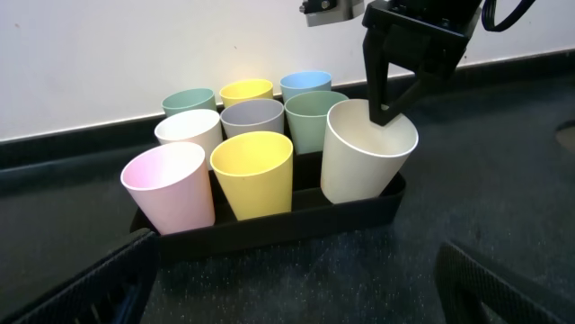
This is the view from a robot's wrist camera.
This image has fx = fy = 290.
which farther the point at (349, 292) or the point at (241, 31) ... The point at (241, 31).
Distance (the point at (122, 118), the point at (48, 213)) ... 17.9 cm.
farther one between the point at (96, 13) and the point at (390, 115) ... The point at (96, 13).
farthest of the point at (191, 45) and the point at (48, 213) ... The point at (191, 45).
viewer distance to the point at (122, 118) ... 47.6 cm.
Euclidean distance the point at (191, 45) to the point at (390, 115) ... 31.8 cm.
